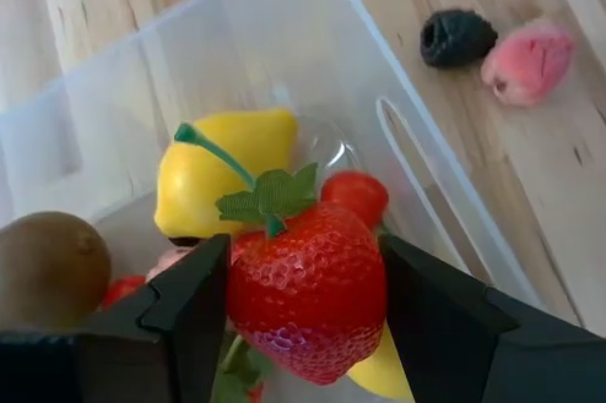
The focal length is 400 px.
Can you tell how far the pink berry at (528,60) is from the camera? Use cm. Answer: It's 14 cm away.
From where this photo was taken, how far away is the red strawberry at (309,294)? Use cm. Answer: Somewhere near 8 cm.
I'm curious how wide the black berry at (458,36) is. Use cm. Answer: I'd estimate 3 cm.
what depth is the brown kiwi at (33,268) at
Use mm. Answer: About 134 mm from the camera.
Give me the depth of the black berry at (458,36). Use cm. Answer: The depth is 14 cm.
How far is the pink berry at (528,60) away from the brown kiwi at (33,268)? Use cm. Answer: My estimate is 19 cm.
